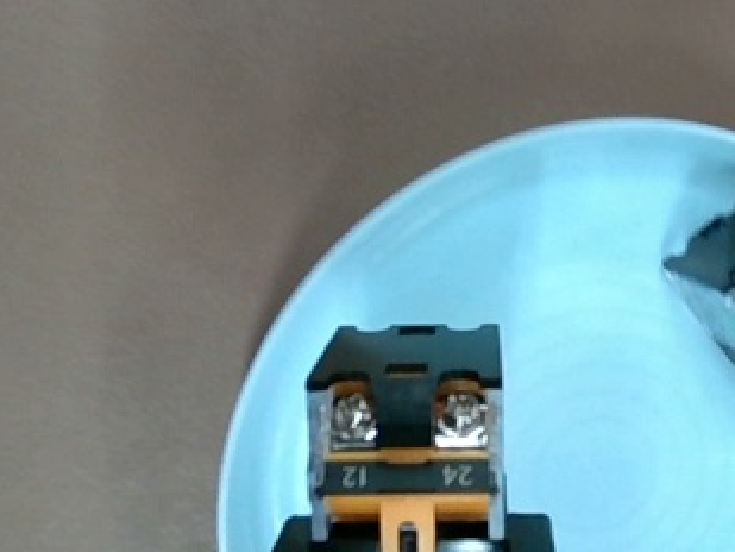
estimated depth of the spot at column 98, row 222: 8.5 in.
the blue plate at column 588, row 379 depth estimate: 9.0 in.
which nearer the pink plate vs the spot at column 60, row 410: Pink plate not found.
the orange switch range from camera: 5.4 in.
